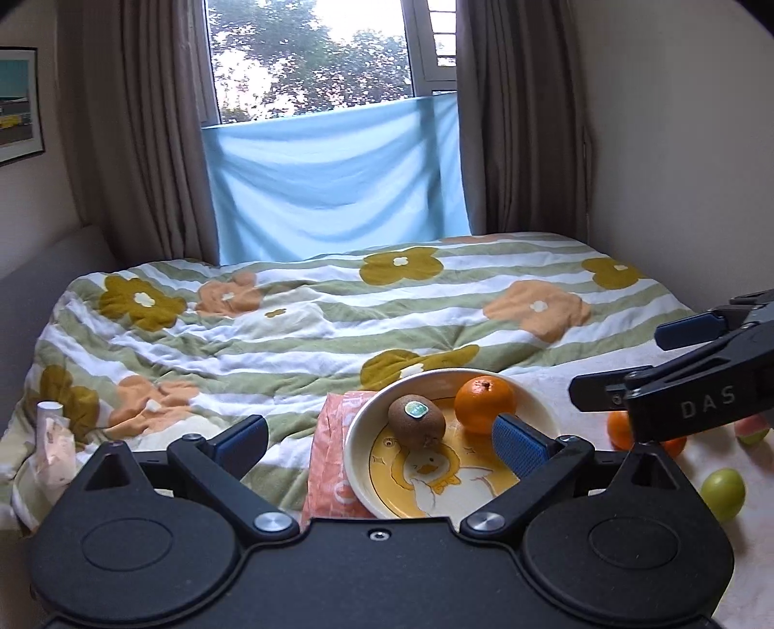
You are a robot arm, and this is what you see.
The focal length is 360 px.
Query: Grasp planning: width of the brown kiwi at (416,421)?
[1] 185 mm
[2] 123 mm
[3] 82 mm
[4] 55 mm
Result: [4]
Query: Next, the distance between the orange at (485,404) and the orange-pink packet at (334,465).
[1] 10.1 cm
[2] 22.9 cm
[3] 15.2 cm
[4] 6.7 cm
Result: [3]
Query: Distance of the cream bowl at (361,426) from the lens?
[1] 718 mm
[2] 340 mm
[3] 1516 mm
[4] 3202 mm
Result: [2]
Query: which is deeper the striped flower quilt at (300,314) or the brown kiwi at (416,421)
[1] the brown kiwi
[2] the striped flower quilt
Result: [2]
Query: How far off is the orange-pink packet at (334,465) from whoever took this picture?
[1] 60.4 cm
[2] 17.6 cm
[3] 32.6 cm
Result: [3]
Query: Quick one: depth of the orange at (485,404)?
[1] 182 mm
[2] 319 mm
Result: [2]
